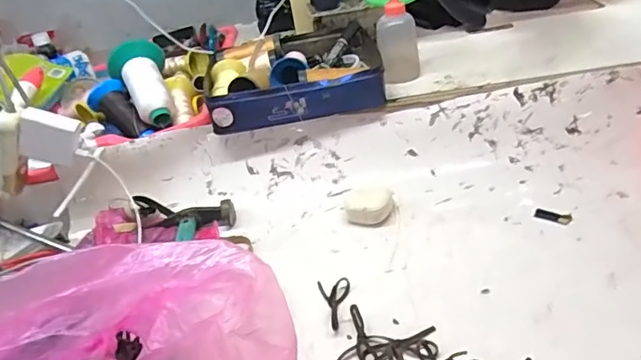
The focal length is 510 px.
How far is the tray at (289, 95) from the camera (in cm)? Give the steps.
Opposite edges: (206, 99), (382, 67)
Real span ≈ 28.4 cm
Span in pixels = √((382 − 206)² + (99 − 67)²) = 179 px
Depth = focal length × real span / span in pixels = 510 × 28.4 / 179 = 80.9 cm
